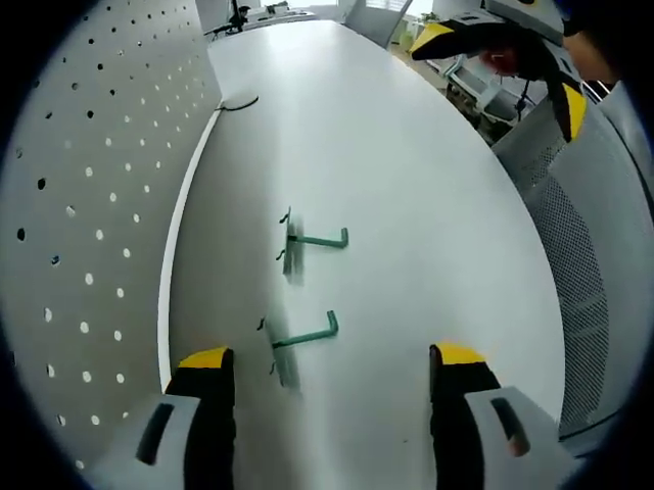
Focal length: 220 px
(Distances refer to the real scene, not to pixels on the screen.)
distance the spot at (x=495, y=221) to the spot at (x=310, y=135) ... 19.8 cm
further back: the spot at (x=241, y=412) or the spot at (x=358, y=208) ... the spot at (x=358, y=208)
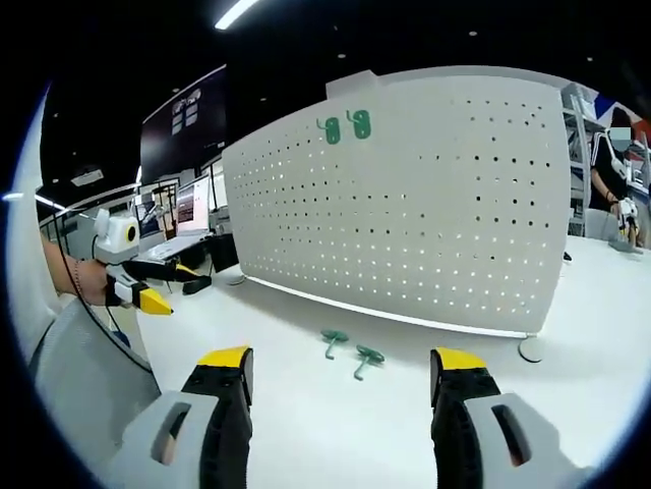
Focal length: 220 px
distance the dark wall screen at (x=183, y=122) to the spot at (x=381, y=76) ... 276.5 cm
further back: the spot at (x=381, y=76) or the dark wall screen at (x=183, y=122) ... the spot at (x=381, y=76)
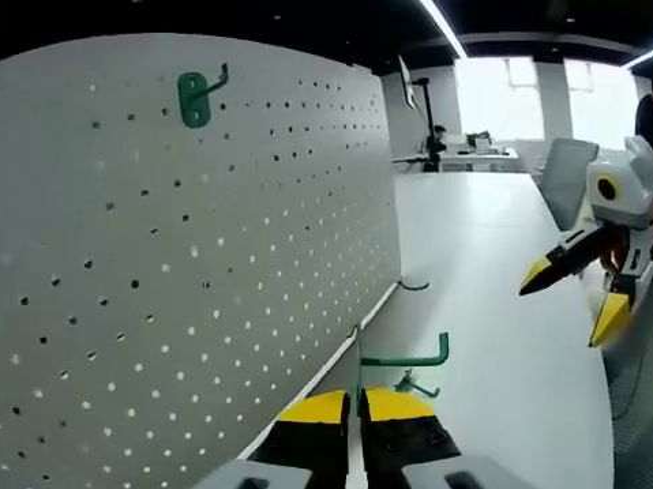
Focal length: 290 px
distance the white pegboard at (x=156, y=278) to the white table at (x=496, y=319) ... 41.8 cm
further back: the white pegboard at (x=156, y=278) or the spot at (x=466, y=55) ... the spot at (x=466, y=55)
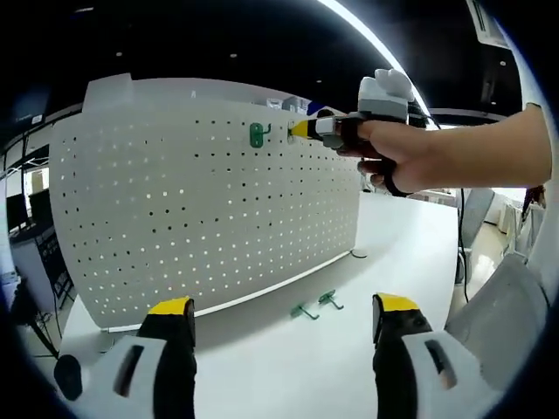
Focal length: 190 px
distance the white pegboard at (x=210, y=201) to the white table at (x=288, y=358) ... 27.0 cm
further back: the spot at (x=186, y=343) or the spot at (x=281, y=244) ... the spot at (x=281, y=244)
